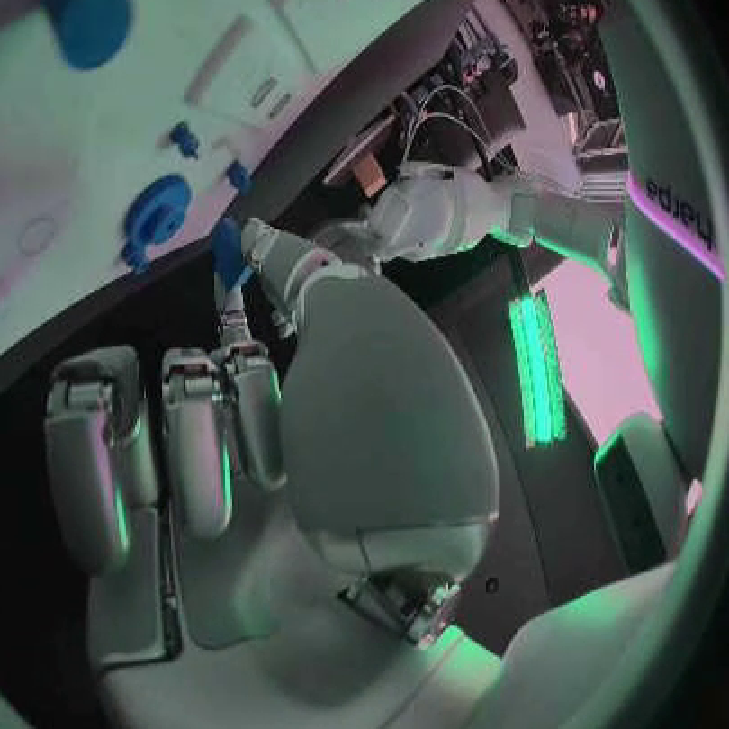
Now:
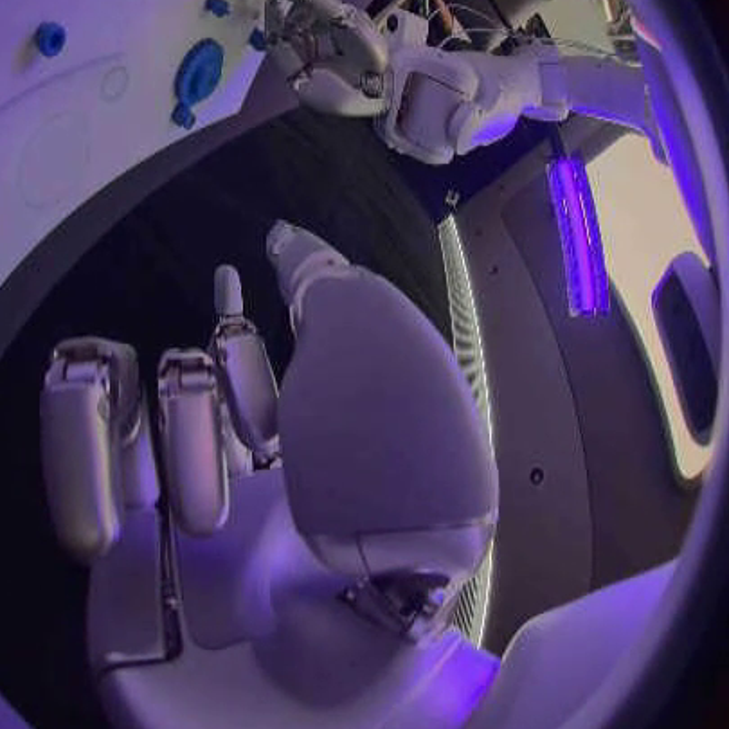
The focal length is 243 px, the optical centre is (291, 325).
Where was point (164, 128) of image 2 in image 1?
[109, 267]
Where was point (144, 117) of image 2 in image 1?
[83, 261]
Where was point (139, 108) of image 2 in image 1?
[74, 255]
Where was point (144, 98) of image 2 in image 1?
[81, 243]
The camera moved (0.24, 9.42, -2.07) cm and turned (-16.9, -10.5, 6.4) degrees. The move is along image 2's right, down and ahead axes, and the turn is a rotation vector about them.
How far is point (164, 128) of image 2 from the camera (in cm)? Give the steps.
Same point in image 1: (109, 267)
Lens distortion: too large to triangulate
Estimated depth ≈ 21.8 cm
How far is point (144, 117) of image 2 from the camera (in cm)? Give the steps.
Same point in image 1: (83, 261)
Lens distortion: too large to triangulate
Estimated depth ≈ 17.7 cm
